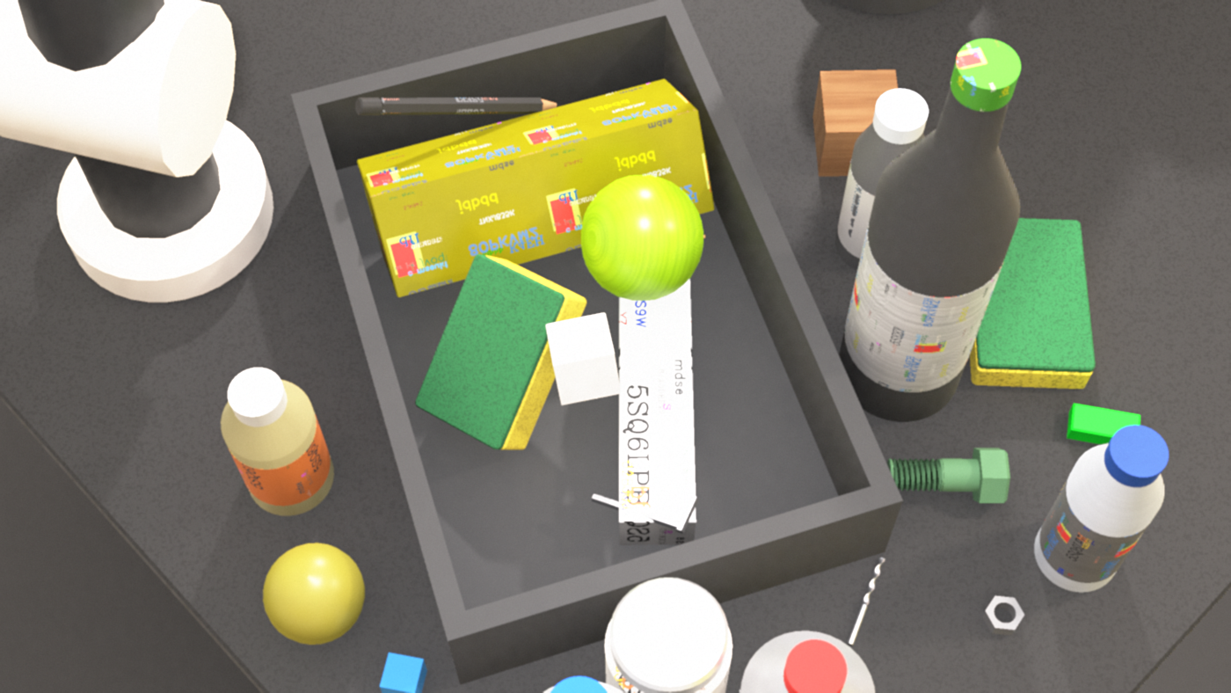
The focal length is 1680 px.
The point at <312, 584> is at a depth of 924 mm.
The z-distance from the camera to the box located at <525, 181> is 1017 mm.
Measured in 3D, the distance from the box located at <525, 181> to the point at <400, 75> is 123 mm.
